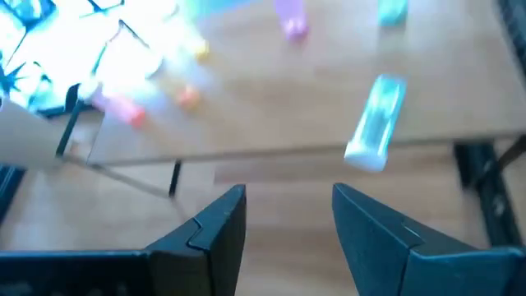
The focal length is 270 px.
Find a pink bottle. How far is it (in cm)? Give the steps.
Position in the image: (297, 31)
Edges: (280, 20), (305, 15)
Apparent span = sqrt((305 - 280)**2 + (20 - 15)**2) = 25 px
Physical span ~ 2.4 cm
Depth = focal length * physical span / apparent span = 270 * 2.4 / 25 = 25.9 cm
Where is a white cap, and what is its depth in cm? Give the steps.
Position in the image: (364, 157)
Edges: (346, 150), (384, 165)
Apparent span = sqrt((384 - 346)**2 + (165 - 150)**2) = 41 px
Physical span ~ 2.7 cm
Depth = focal length * physical span / apparent span = 270 * 2.7 / 41 = 17.8 cm
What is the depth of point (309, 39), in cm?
26.4
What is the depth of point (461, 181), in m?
0.293
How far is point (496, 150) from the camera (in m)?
0.281
